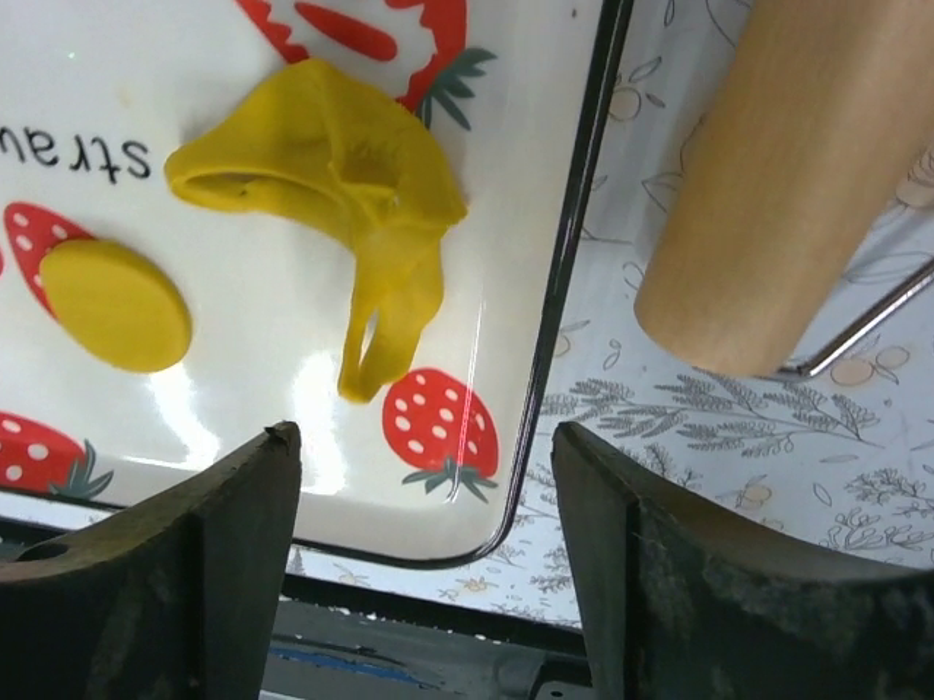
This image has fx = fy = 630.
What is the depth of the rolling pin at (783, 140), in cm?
12.6
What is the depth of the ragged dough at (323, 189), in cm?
17.3
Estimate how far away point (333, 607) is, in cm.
33.3
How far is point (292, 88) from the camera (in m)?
0.158
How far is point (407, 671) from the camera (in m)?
0.361
